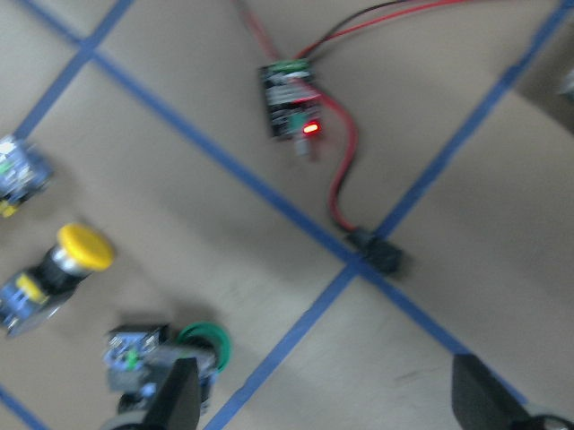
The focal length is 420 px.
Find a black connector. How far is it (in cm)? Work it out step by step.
Pixel: (383, 255)
Opposite edges: (349, 234), (399, 267)
Span in the image = sqrt((399 - 349)^2 + (267 - 234)^2) = 60 px
Real span: about 4.1 cm
Distance from the camera = focal length * real span / span in the image = 420 * 4.1 / 60 = 28.7 cm
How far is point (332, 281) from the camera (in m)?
0.287
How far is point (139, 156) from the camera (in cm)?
29.3
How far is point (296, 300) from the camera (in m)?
0.288
